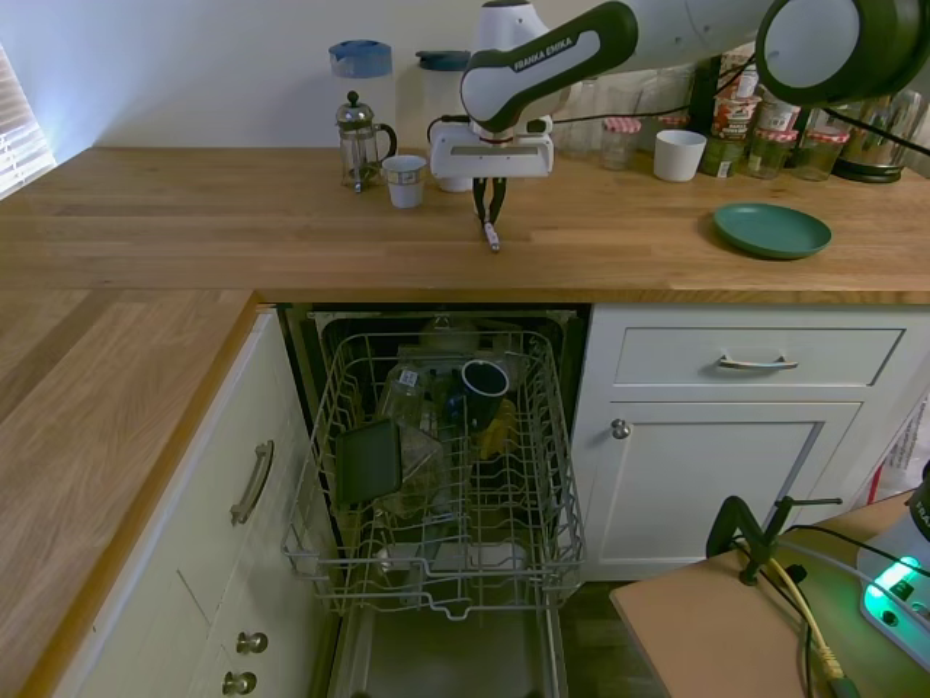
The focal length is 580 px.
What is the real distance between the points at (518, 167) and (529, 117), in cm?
18.3
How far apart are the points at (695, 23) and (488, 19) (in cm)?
31.4
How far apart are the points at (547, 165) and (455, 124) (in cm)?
16.3
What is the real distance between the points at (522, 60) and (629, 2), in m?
0.133
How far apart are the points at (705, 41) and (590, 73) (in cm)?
11.7
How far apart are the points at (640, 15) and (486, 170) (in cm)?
38.6
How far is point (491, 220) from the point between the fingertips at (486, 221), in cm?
1.7
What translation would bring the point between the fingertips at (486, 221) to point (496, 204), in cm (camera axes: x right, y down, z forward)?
1.6, -2.2, -3.4
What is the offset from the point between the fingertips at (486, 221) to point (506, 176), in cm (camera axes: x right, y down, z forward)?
3.1, -6.0, -6.8
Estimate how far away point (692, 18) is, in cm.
56.3
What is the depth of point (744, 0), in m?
0.528
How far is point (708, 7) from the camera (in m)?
0.549
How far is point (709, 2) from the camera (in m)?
0.545
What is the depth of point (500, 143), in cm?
89.7
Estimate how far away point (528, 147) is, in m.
0.922
